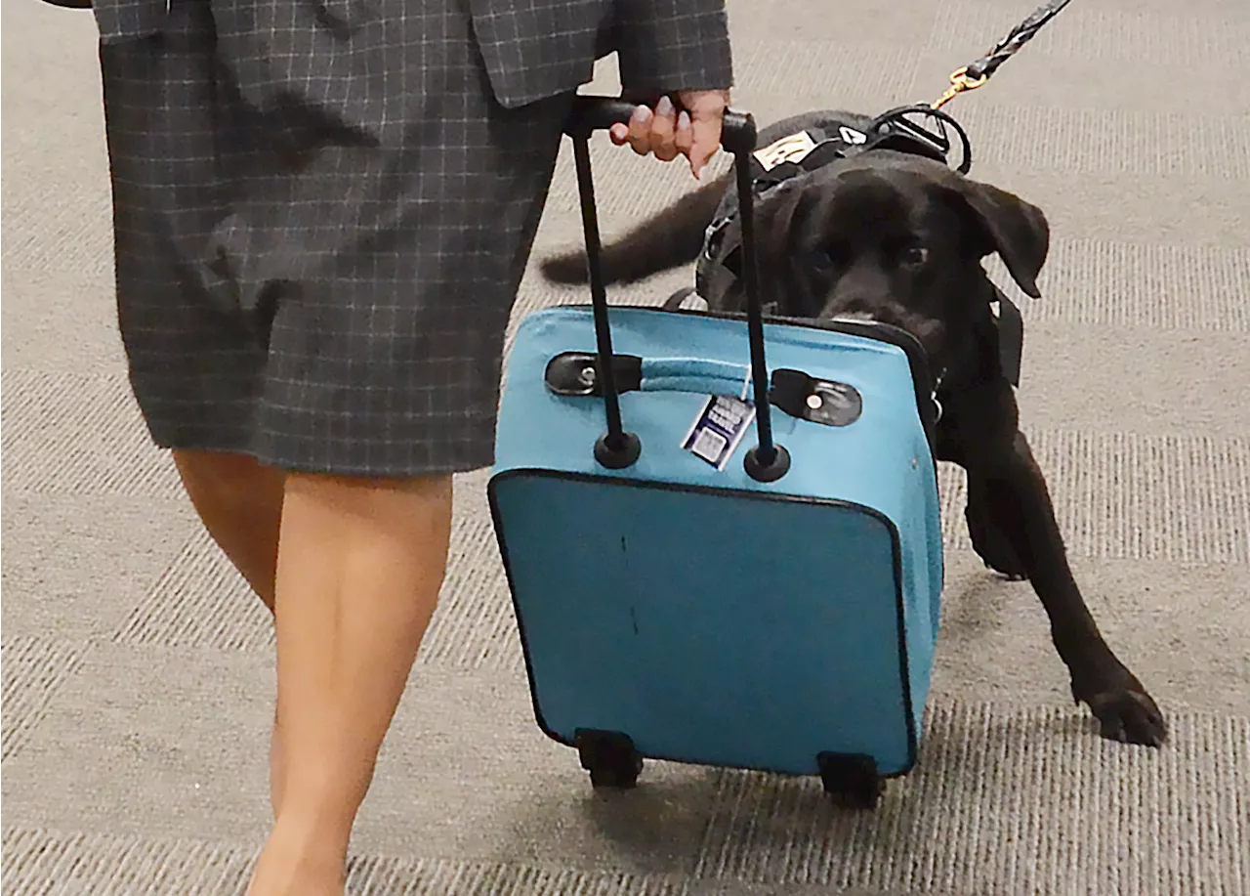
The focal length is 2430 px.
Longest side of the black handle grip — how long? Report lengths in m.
0.14 m
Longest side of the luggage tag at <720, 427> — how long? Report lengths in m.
0.08 m
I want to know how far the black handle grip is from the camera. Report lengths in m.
1.89 m
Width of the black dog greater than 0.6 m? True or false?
False
